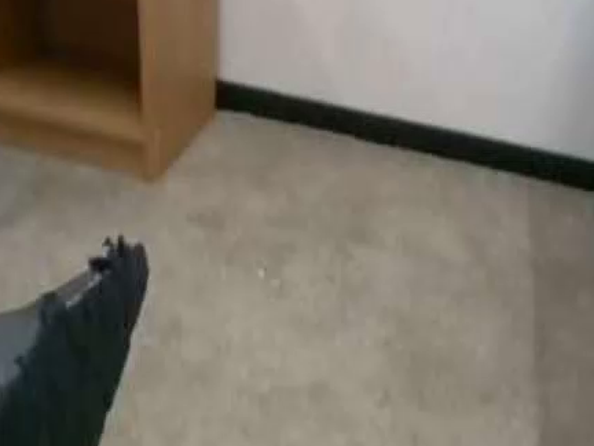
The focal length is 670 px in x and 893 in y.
[request] How much larger is the depth of pixel (x=458, y=40) than that of pixel (x=341, y=293)?
a. 0.31 metres
b. 0.67 metres
[reply] a
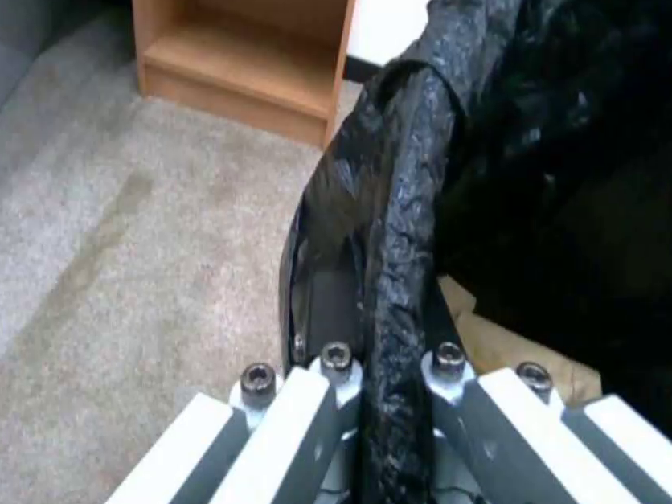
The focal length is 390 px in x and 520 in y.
[request] How much larger is the depth of pixel (x=208, y=253) than that of pixel (x=594, y=239)?
a. 0.17 metres
b. 0.36 metres
[reply] b
